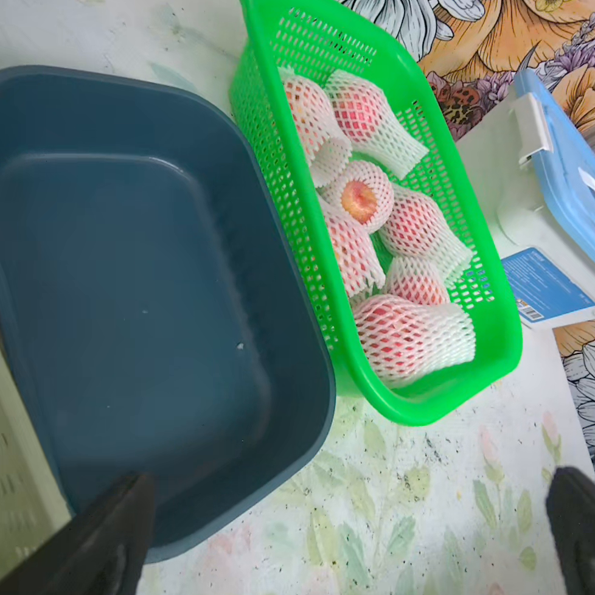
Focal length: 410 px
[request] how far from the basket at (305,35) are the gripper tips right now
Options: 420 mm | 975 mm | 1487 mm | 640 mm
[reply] 420 mm
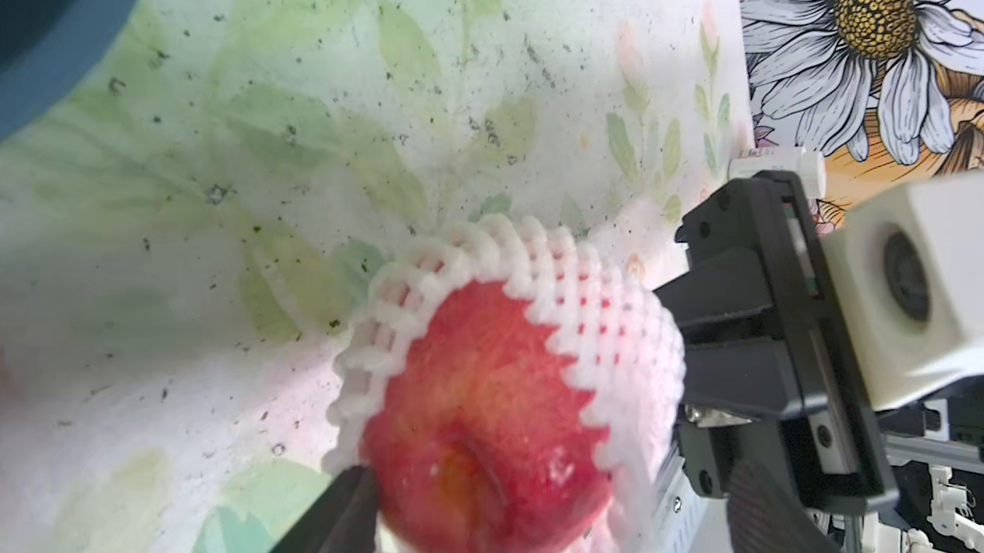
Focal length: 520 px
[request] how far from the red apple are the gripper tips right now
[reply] 17 mm
